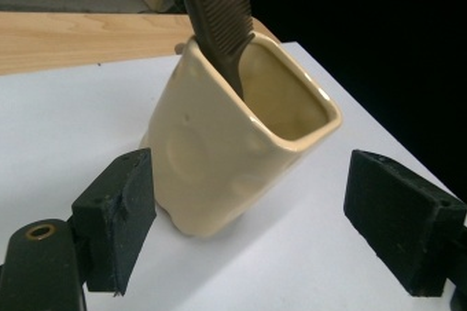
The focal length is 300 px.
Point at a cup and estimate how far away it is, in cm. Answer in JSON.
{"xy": [227, 142], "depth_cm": 14.5}
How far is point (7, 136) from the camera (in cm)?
19.2
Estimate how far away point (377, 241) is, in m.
0.090
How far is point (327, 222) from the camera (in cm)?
29.2
